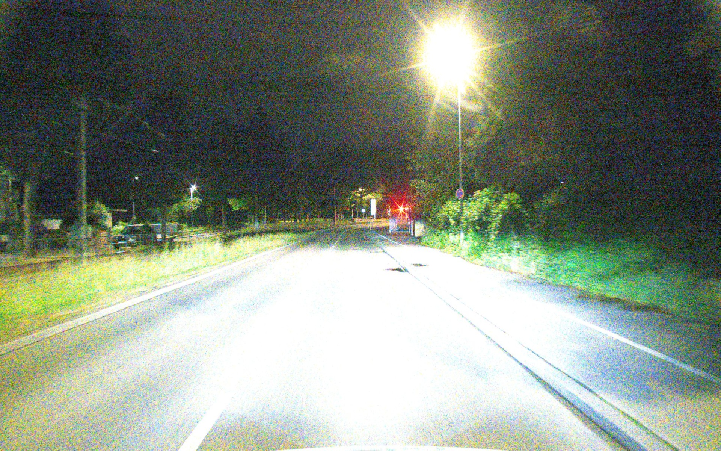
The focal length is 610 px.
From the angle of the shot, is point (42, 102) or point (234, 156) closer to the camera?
point (42, 102)

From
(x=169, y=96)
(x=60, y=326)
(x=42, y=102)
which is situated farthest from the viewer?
(x=169, y=96)

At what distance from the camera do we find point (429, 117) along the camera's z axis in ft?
127

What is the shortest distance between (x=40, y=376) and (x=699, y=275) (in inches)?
389

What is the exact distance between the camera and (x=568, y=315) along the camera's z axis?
29.9ft

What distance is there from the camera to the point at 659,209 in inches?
505

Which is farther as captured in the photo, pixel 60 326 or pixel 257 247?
pixel 257 247

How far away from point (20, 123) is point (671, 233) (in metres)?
25.4

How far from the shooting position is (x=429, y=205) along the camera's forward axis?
129ft

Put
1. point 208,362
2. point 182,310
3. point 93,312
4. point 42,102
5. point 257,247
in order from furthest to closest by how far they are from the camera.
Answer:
point 257,247, point 42,102, point 182,310, point 93,312, point 208,362

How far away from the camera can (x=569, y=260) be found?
44.6ft

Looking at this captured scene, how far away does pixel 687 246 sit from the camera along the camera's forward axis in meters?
13.1

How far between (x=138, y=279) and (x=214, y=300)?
2.79 m

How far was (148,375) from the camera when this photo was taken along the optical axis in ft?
20.5

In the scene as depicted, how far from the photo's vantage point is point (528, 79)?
56.7 ft

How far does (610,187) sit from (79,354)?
1081 cm

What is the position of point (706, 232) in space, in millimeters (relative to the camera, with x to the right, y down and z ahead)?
(7405, 209, 13188)

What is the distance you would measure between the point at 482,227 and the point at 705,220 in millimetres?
9931

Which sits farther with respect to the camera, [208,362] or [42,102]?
[42,102]

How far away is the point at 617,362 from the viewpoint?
6.18m

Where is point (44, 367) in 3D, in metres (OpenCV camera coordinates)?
(-3.45, 1.49, 6.51)

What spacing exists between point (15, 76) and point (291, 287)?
18422mm

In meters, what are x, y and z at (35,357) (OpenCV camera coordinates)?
(-3.88, 1.51, 7.11)
